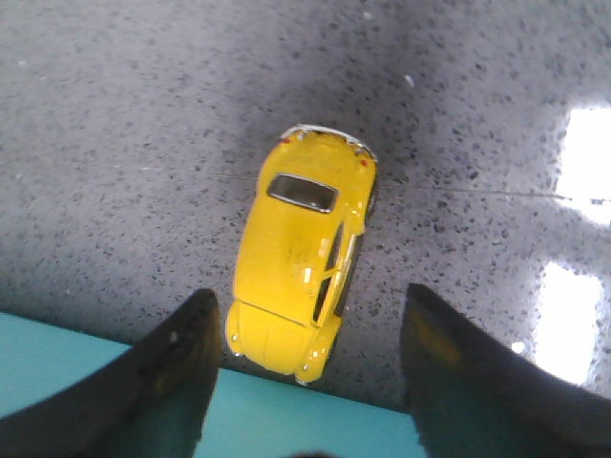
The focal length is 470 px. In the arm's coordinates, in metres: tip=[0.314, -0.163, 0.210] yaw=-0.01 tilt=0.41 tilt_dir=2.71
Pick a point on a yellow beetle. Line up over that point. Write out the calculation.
Yellow beetle: at (315, 199)
Where the gripper would land: (380, 251)
Gap right in the picture ≈ -0.018 m
Gap up in the picture ≈ 0.026 m
Picture right, in the arm's axes = (cos(yaw), sin(yaw)) = (cos(-0.01), sin(-0.01)) = (1.000, -0.010)
Picture up, in the arm's axes = (-sin(yaw), cos(yaw)) = (0.010, 1.000)
Move = gap right × picture right + gap up × picture up = -0.018 × (1.000, -0.010) + 0.026 × (0.010, 1.000) = (-0.018, 0.026) m
New position = tip + move = (0.314, -0.163) + (-0.018, 0.026) = (0.296, -0.137) m
Length of the move = √((-0.018)² + 0.026²) = 0.032 m
Lined up to begin with (within 0.02 m)? 0.032 ≥ 0.02, so no
